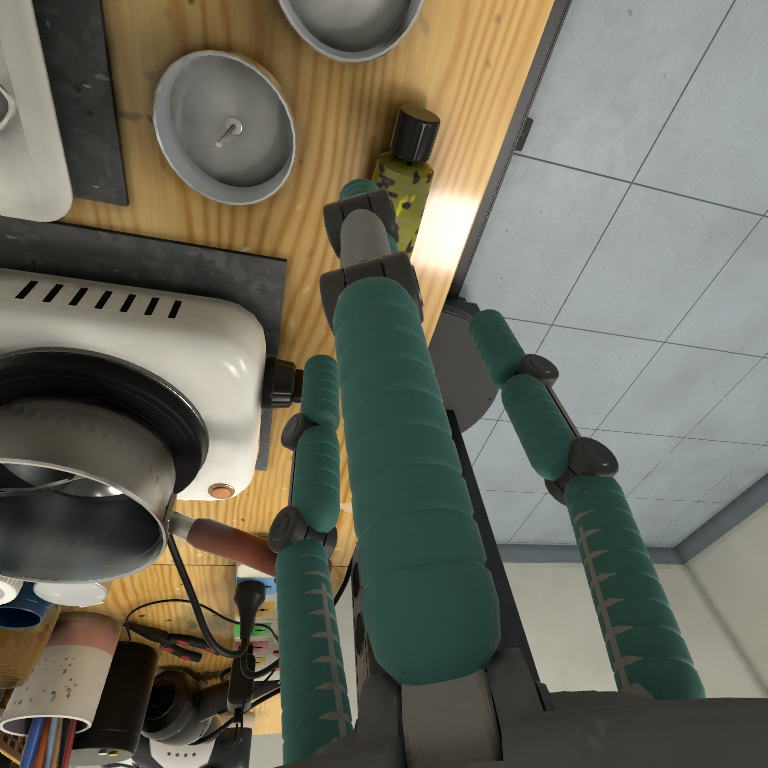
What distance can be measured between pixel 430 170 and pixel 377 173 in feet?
0.083

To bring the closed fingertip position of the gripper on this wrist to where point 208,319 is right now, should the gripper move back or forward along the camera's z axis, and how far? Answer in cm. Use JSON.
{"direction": "forward", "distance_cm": 5.1}

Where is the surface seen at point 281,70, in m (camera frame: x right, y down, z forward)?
(-0.045, -0.137, 0.191)

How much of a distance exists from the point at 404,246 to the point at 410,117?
63mm

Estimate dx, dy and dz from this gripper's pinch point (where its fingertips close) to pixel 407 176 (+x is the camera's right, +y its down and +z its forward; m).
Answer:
(0.007, -0.070, 0.027)

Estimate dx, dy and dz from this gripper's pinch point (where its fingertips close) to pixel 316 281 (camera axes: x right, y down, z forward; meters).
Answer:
(-0.044, -0.035, 0.084)

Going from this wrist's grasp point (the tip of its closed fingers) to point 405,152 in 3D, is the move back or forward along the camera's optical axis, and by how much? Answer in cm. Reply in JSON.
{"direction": "forward", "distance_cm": 2.3}

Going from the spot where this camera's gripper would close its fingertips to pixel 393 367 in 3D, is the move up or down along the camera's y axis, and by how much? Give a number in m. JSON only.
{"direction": "down", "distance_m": 0.023}

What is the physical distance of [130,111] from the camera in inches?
7.66

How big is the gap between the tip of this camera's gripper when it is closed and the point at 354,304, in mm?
101

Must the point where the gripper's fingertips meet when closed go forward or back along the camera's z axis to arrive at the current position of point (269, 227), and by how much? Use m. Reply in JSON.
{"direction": "forward", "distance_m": 0.060}

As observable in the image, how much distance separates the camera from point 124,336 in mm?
208

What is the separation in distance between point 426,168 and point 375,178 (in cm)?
2.5

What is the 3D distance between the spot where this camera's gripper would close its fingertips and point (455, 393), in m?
0.874

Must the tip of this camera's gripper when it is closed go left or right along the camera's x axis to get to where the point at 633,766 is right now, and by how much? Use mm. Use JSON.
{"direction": "right", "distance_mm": 16}

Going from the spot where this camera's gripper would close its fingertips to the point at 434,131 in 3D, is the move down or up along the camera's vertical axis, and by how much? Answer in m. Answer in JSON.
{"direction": "up", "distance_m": 0.086}

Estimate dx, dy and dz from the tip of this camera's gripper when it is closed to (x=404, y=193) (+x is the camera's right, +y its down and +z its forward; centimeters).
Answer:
(0.6, -6.5, 3.4)

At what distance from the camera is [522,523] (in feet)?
6.433

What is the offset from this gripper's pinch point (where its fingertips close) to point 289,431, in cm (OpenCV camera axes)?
(-4.0, 4.4, -0.6)

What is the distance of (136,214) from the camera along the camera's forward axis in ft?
0.732
